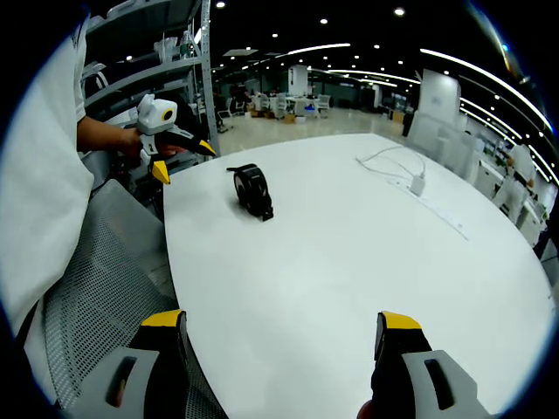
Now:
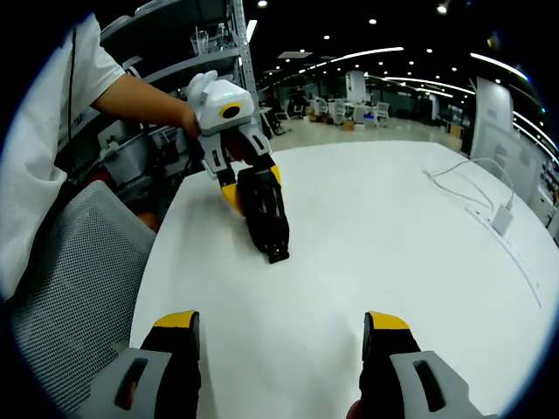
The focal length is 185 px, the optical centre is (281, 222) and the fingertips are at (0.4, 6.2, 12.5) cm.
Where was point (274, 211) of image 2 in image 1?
[263, 191]
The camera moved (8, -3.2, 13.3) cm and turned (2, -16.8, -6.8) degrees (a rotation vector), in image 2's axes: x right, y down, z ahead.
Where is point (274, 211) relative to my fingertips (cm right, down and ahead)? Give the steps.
Match in image 1: (263, 191)
Lens distortion: small
With the camera's turn undone = (263, 191) rotated by (-2, 16.8, 6.8) degrees = (321, 198)
Disparity in x = 321 - 274 = 47 px
Pixels from centre = 321 - 281 = 40 px
Depth = (focal length * move right - pixels from centre * move ahead) / disparity = (185 * 8 - 40 * 13.3) / 47 = (1480 - 532) / 47 = 948 / 47 = 20.2 cm
Right of the camera = (x - centre x) * depth / focal length = (274 - 281) * 20.2 / 185 = -0.8 cm
Down from the camera = (y - centre y) * depth / focal length = (211 - 222) * 20.2 / 185 = -1.2 cm
Offset = (right, down, depth) - fingertips = (-0.8, -1.2, 20.2) - (0.4, 6.2, 12.5) = (-1.2, -7.4, 7.7) cm
If I closed now, would that point be between the fingertips? no
